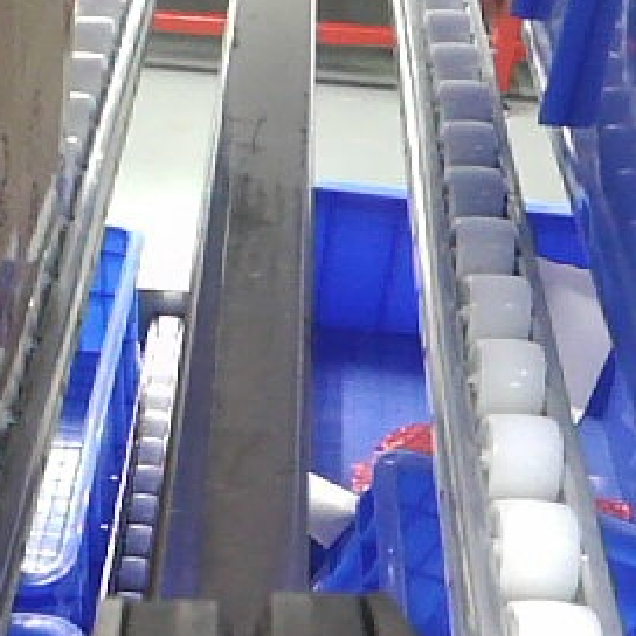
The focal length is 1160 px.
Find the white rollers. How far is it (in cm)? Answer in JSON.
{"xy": [510, 426], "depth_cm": 37.3}
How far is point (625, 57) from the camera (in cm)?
40.4
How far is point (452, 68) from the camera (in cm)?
56.6
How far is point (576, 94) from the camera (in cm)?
45.9
